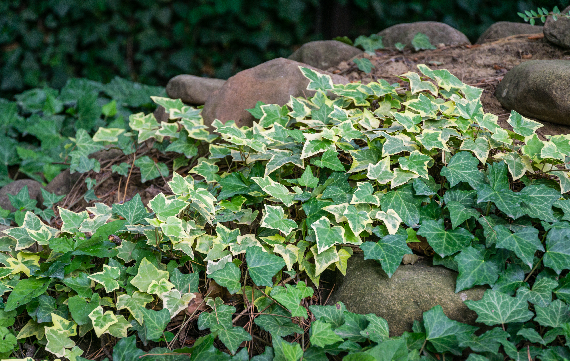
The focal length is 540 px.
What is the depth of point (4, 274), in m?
0.746
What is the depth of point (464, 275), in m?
0.687
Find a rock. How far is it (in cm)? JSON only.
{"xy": [402, 292], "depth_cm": 70.3}
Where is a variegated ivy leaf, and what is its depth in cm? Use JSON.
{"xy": [166, 206], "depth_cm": 75.8}
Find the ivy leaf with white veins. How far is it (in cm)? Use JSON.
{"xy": [500, 308], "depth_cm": 65.1}
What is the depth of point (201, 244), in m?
0.772
